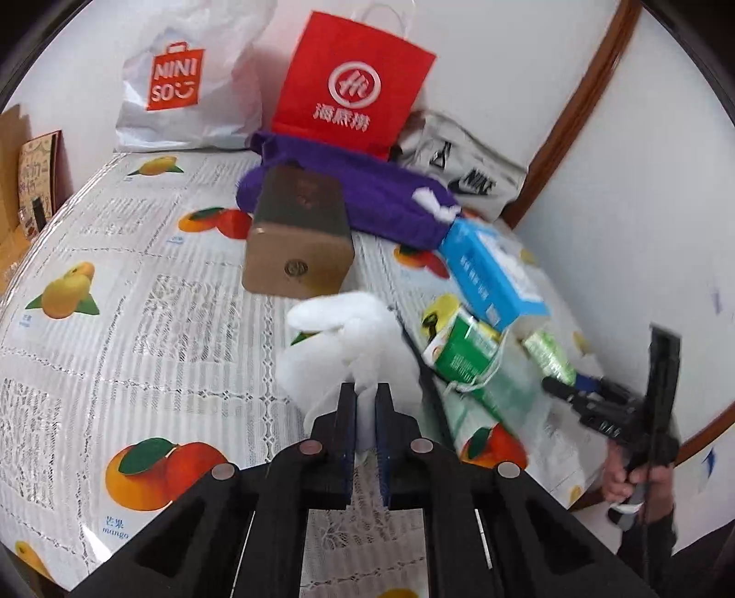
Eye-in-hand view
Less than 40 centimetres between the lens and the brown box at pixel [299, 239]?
yes
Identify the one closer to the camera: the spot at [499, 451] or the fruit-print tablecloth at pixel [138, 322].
the fruit-print tablecloth at pixel [138, 322]
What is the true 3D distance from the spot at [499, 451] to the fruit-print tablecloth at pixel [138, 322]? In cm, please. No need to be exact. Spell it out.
thirty-one centimetres
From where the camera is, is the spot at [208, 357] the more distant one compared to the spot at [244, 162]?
no
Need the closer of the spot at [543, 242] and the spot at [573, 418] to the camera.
the spot at [573, 418]
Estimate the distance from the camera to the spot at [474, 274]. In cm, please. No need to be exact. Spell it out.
thirty-two centimetres
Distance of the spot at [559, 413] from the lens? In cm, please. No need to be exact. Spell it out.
twenty-seven centimetres
